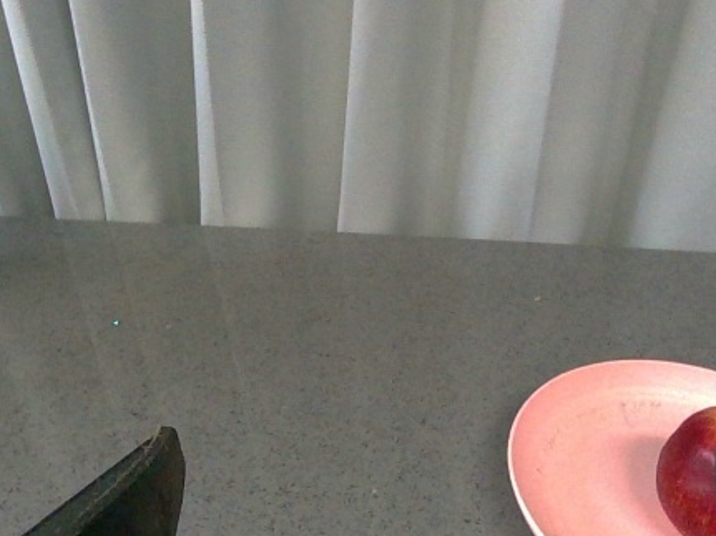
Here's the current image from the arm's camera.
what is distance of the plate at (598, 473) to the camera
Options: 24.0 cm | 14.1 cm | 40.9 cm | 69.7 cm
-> 40.9 cm
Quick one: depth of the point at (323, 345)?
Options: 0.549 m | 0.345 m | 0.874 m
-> 0.549 m
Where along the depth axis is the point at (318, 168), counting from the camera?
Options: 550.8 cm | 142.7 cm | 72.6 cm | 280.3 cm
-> 72.6 cm
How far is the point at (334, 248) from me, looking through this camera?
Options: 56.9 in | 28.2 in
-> 28.2 in
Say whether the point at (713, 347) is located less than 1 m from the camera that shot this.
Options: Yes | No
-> Yes
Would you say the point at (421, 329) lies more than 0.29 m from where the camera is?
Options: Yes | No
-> Yes
